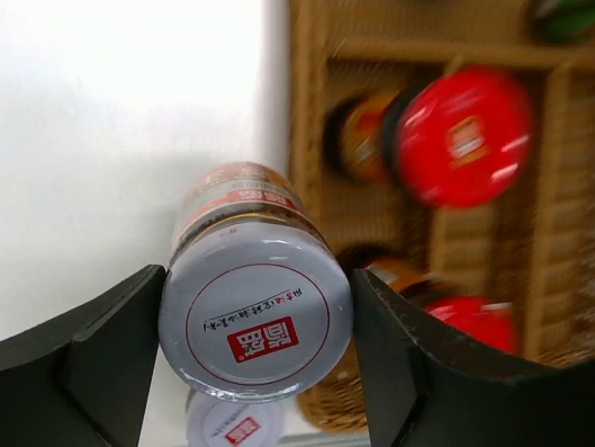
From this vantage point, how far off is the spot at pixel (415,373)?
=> 0.078 m
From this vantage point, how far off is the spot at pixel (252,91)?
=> 0.325 m
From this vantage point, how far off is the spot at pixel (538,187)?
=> 0.341 m
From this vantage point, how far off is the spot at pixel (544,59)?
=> 0.313 m
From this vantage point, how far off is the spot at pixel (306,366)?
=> 0.139 m
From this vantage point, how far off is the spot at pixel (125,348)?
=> 0.105 m
